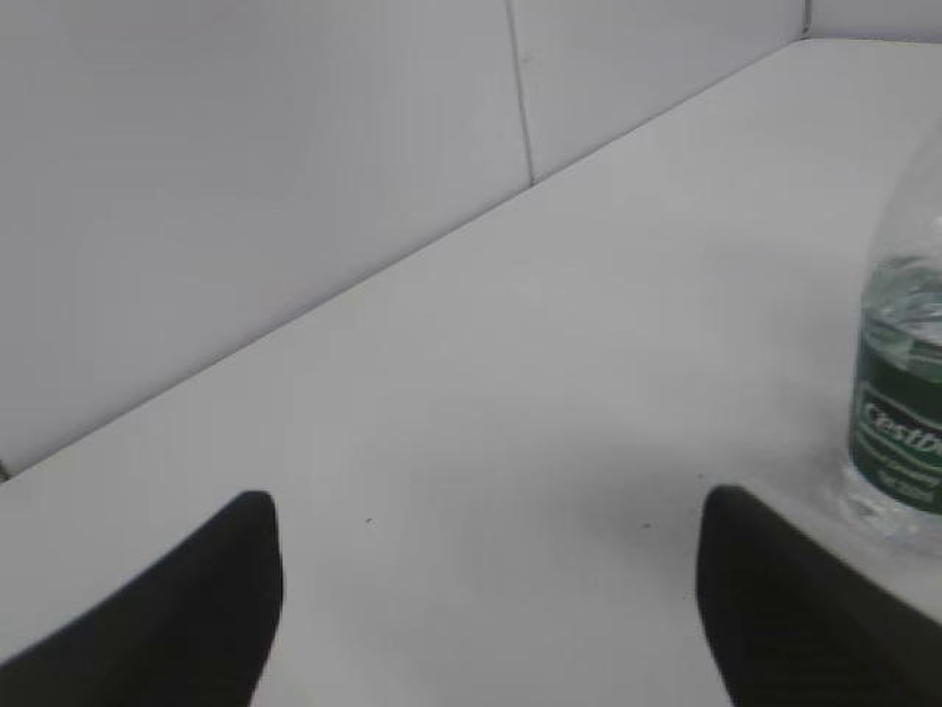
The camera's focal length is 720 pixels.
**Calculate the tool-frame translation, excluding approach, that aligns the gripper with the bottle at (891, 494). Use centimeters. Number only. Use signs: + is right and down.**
(+13.3, +5.9)

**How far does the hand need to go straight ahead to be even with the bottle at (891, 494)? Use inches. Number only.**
4.1

